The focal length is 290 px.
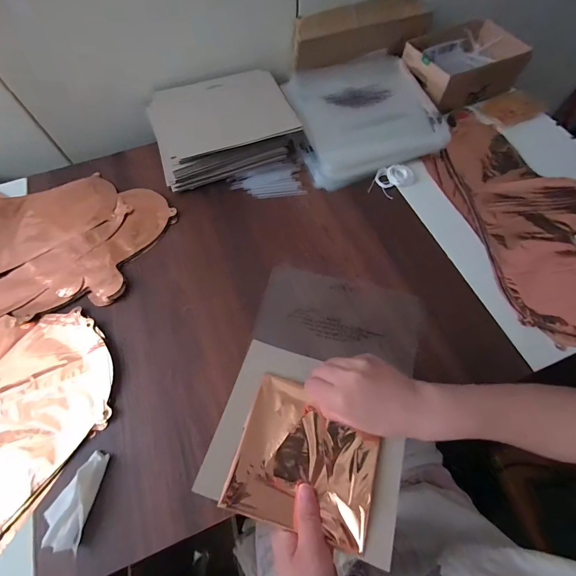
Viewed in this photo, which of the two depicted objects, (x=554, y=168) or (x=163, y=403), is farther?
(x=554, y=168)

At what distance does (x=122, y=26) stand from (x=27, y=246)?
40.1 centimetres

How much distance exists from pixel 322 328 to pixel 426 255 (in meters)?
0.187

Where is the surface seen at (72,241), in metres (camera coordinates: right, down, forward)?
(-0.310, -0.067, 0.424)

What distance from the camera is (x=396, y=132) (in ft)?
1.596

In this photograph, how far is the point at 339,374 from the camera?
279mm

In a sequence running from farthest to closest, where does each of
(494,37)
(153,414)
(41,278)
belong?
1. (494,37)
2. (41,278)
3. (153,414)

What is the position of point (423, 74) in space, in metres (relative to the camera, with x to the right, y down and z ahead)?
(0.232, -0.364, 0.503)

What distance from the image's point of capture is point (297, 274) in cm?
41.3

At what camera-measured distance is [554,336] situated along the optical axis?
1.204 feet

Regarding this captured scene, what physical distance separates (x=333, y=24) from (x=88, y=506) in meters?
0.732

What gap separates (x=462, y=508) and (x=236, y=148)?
0.611m

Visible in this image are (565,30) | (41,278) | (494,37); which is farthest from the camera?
(565,30)

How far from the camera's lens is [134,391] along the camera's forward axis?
345 mm

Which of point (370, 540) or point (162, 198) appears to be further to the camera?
point (162, 198)

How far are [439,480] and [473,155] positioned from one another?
1.697ft

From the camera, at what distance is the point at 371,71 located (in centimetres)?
53.4

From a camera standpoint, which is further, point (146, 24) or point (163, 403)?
point (146, 24)

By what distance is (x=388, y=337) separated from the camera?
1.191 ft

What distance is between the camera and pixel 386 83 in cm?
51.0

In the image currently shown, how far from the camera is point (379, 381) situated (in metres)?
0.265

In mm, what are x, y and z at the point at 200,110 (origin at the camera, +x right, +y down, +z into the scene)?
(-143, -289, 479)

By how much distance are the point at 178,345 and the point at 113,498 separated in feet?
0.535
